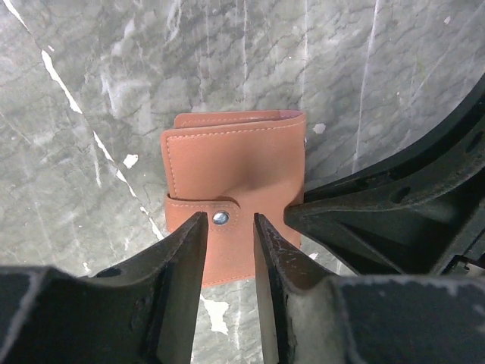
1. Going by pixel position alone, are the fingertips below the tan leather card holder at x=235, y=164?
Yes
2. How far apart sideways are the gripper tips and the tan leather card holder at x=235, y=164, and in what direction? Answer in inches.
Left: 0.2 inches
